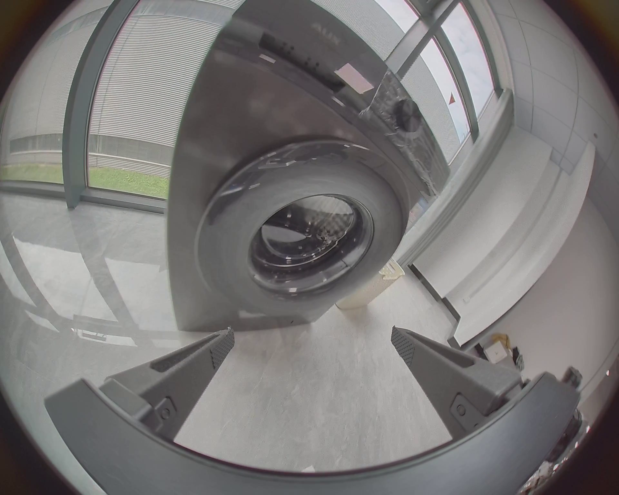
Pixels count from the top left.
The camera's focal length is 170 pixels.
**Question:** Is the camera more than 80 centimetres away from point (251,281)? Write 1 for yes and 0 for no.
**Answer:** 0

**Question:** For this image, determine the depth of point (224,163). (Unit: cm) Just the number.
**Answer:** 19.7

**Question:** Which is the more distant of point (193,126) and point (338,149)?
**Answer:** point (338,149)

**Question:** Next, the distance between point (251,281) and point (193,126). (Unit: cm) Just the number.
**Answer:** 30.0

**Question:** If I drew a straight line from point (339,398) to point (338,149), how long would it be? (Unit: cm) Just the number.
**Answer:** 83.4

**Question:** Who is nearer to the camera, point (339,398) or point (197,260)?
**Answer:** point (197,260)

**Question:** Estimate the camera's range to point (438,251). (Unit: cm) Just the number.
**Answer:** 203.7

